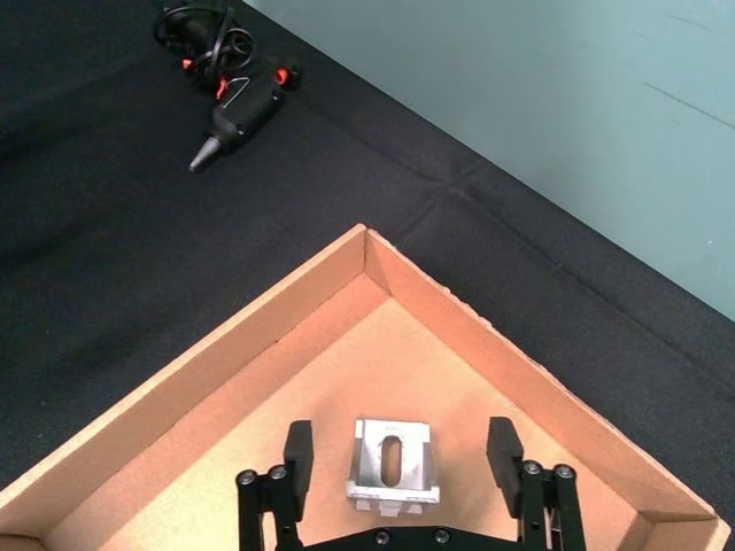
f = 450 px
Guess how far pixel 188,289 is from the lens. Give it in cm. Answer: about 26.5cm
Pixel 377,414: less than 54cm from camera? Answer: yes
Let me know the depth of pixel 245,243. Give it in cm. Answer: about 28.4cm
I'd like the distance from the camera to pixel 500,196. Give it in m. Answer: about 0.312m
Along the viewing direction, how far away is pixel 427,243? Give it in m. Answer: about 0.290m
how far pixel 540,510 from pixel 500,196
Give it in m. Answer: about 0.228m
